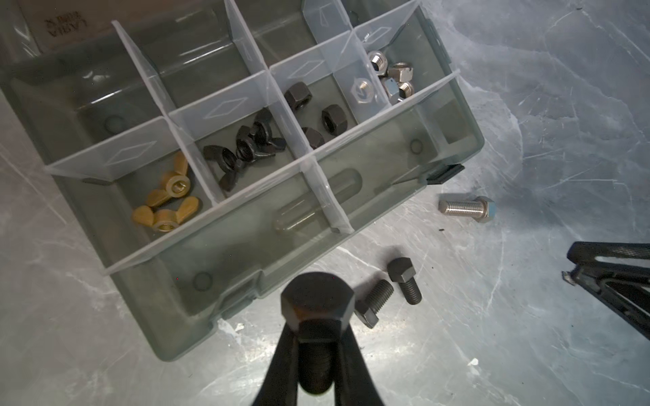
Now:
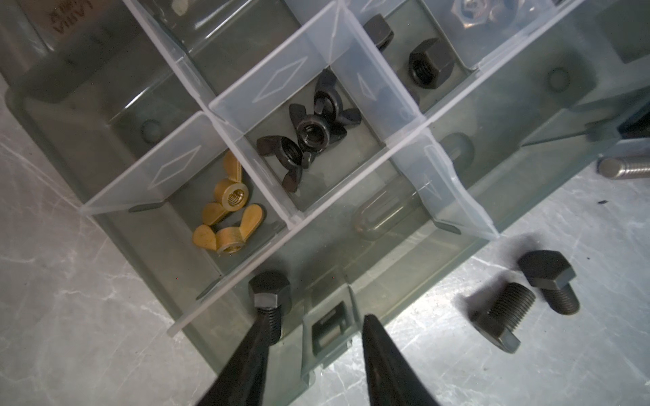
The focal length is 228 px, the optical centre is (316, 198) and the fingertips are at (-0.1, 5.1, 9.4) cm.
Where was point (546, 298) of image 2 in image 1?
[403, 293]
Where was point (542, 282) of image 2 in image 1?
[396, 277]
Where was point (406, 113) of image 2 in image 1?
[303, 145]
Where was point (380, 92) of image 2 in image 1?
[291, 130]
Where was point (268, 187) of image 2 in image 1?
[207, 183]
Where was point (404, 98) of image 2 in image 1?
[301, 135]
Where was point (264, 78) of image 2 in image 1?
[214, 104]
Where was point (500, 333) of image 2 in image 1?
[365, 311]
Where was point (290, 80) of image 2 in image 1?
[234, 109]
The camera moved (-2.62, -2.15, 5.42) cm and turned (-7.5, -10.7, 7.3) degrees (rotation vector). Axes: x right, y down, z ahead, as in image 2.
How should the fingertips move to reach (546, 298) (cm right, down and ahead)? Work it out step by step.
Match in image 1: (403, 293)
Lens distortion: small
With the camera's turn undone = (403, 293) rotated by (7.5, 10.7, -7.3) degrees = (461, 252)
Shift in x = 461 - 546 = -85 px
Pixels from centre = 461 - 316 = 145 px
Depth = (focal length × move right - pixels from centre × move ahead) / shift = (228 × (-2.62) - 145 × 5.42) / (-85) = (-597.36 - 785.9) / (-85) = -1383.26 / (-85) = 16.3 cm
Right of the camera ≈ 16.5 cm
Down from the camera ≈ 6.6 cm
Offset = (right, down, depth) - fingertips = (16.5, 6.6, 16.3) - (-0.1, 5.1, 9.4) = (16.6, 1.5, 6.9) cm
Between the fingers? no
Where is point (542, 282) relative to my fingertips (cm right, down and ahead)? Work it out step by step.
Match in image 1: (396, 277)
Lens distortion: small
With the camera's turn undone = (396, 277) rotated by (7.5, 10.7, -7.3) degrees = (452, 236)
Shift in x = 452 - 542 = -90 px
Pixels from centre = 452 - 316 = 136 px
Depth = (focal length × move right - pixels from centre × move ahead) / shift = (228 × (-2.62) - 136 × 5.42) / (-90) = (-597.36 - 737.12) / (-90) = -1334.48 / (-90) = 14.8 cm
Right of the camera ≈ 14.7 cm
Down from the camera ≈ 5.1 cm
Offset = (right, down, depth) - fingertips = (14.7, 5.1, 14.8) - (-0.1, 5.1, 9.4) = (14.8, 0.0, 5.4) cm
Between the fingers? no
